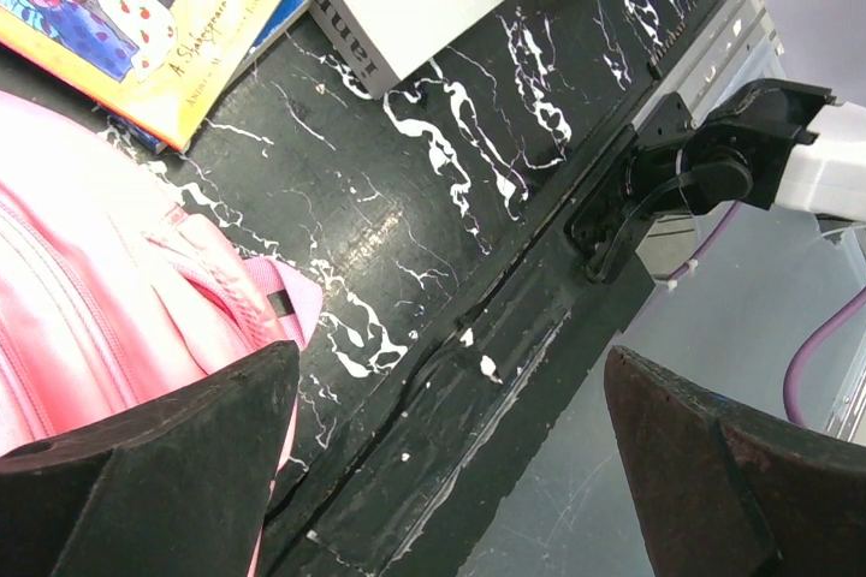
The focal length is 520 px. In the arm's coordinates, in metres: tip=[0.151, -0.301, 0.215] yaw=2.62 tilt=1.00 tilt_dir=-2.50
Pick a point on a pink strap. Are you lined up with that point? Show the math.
Pink strap: pixel (277, 277)
Where the gripper would land, going straight down: (282, 324)
Gap right in the image: about -0.004 m
Gap up in the image: about 0.029 m
Image right, in the arm's axes = (cos(yaw), sin(yaw)) = (cos(2.62), sin(2.62)) = (-0.867, 0.498)
Image up, in the arm's axes = (-sin(yaw), cos(yaw)) = (-0.498, -0.867)
Move = gap right * image right + gap up * image up = -0.004 * (-0.867, 0.498) + 0.029 * (-0.498, -0.867) = (-0.011, -0.027) m
Goal = tip + move = (0.151, -0.301) + (-0.011, -0.027) = (0.140, -0.328) m
Length of the move = sqrt((-0.011)^2 + (-0.027)^2) = 0.029 m
Lined up (within 0.02 m)? 0.029 >= 0.02, so no
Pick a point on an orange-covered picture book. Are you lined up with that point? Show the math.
Orange-covered picture book: pixel (149, 54)
Where the gripper would land, going straight down: (282, 324)
Gap right in the image: about -0.073 m
Gap up in the image: about 0.135 m
Image right, in the arm's axes = (cos(yaw), sin(yaw)) = (cos(2.62), sin(2.62)) = (-0.867, 0.498)
Image up, in the arm's axes = (-sin(yaw), cos(yaw)) = (-0.498, -0.867)
Move = gap right * image right + gap up * image up = -0.073 * (-0.867, 0.498) + 0.135 * (-0.498, -0.867) = (-0.004, -0.153) m
Goal = tip + move = (0.151, -0.301) + (-0.004, -0.153) = (0.147, -0.454) m
Length of the move = sqrt((-0.004)^2 + (-0.153)^2) = 0.153 m
Lined up (within 0.02 m)? 0.153 >= 0.02, so no
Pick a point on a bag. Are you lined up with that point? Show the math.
Bag: pixel (114, 303)
Where the gripper would land, going straight down: (282, 324)
Gap right in the image: about -0.084 m
Gap up in the image: about 0.014 m
Image right, in the arm's axes = (cos(yaw), sin(yaw)) = (cos(2.62), sin(2.62)) = (-0.867, 0.498)
Image up, in the arm's axes = (-sin(yaw), cos(yaw)) = (-0.498, -0.867)
Move = gap right * image right + gap up * image up = -0.084 * (-0.867, 0.498) + 0.014 * (-0.498, -0.867) = (0.066, -0.054) m
Goal = tip + move = (0.151, -0.301) + (0.066, -0.054) = (0.217, -0.355) m
Length of the move = sqrt(0.066^2 + (-0.054)^2) = 0.085 m
Lined up (within 0.02 m)? 0.085 >= 0.02, so no
